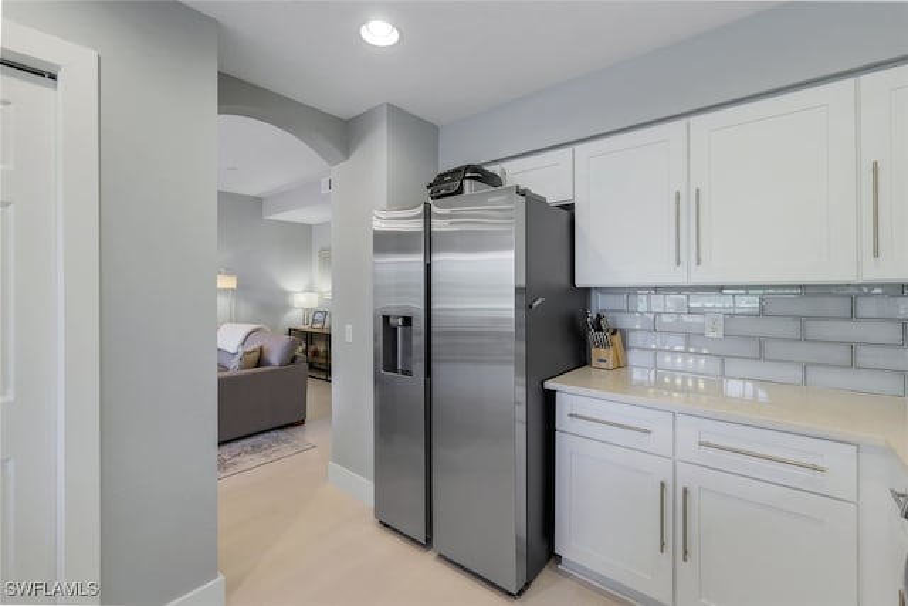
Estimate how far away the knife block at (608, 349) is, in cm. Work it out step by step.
Endpoints: (611, 329), (611, 370)
Actual size ~ 22.5 cm
Size in pixels = 370 - 329 = 41 px
Focal length ~ 400 px
Depth = focal length * actual size / size in pixels = 400 * 22.5 / 41 = 219.5 cm
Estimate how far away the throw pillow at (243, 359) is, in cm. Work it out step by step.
Endpoints: (230, 370), (260, 346)
Actual size ~ 36.2 cm
Size in pixels = sqrt((260 - 230)**2 + (370 - 346)**2) = 38 px
Depth = focal length * actual size / size in pixels = 400 * 36.2 / 38 = 381.1 cm
